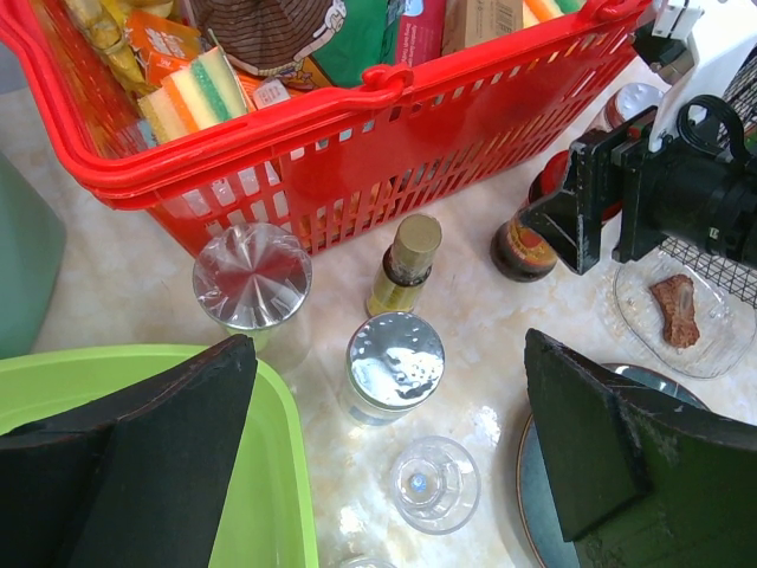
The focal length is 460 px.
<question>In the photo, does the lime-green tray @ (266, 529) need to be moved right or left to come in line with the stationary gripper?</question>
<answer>Right.</answer>
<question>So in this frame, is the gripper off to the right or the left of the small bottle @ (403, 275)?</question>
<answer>Left.</answer>
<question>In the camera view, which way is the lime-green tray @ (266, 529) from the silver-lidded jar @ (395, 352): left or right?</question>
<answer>Left.</answer>
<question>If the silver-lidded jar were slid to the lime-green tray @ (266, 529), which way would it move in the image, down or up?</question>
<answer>Down.</answer>
